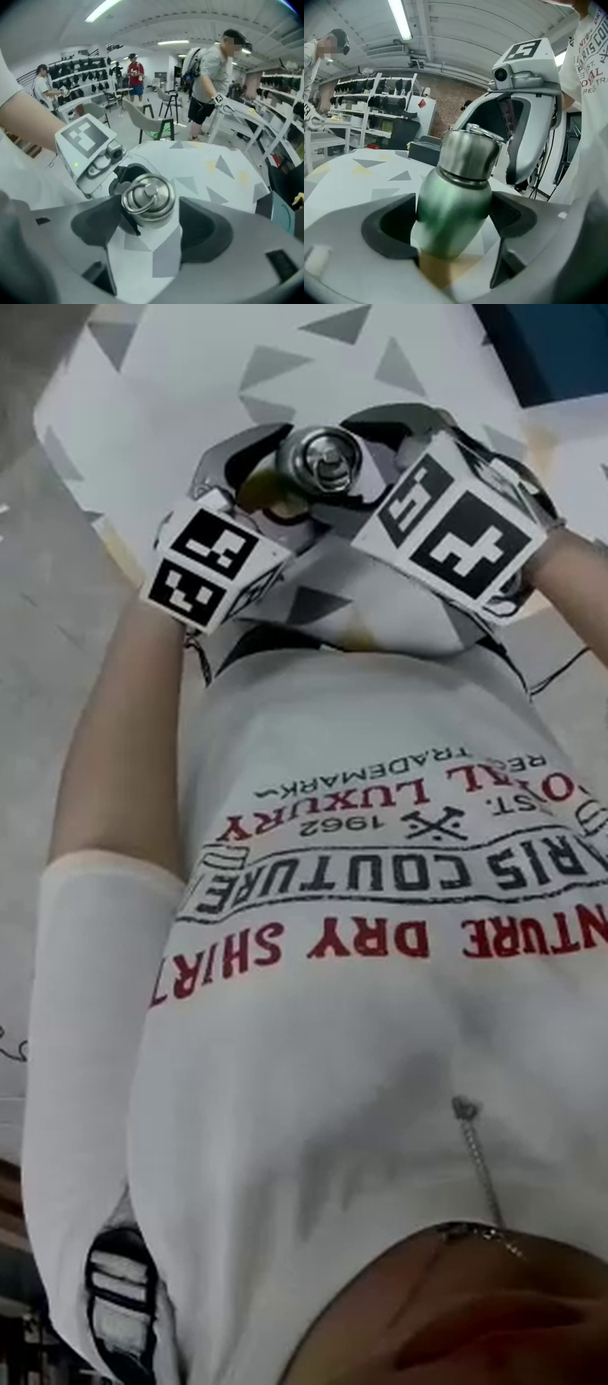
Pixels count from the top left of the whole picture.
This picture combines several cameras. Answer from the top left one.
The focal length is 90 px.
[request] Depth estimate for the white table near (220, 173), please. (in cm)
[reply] approximately 24.9 centimeters
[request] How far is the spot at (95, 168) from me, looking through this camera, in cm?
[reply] approximately 11.3 centimeters
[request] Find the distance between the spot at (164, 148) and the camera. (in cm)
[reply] approximately 33.8 centimeters
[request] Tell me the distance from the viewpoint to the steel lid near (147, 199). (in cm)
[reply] approximately 8.6 centimeters
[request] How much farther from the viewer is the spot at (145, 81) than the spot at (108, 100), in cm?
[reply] approximately 124.0 centimeters
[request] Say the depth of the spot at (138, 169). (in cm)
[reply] approximately 16.9 centimeters
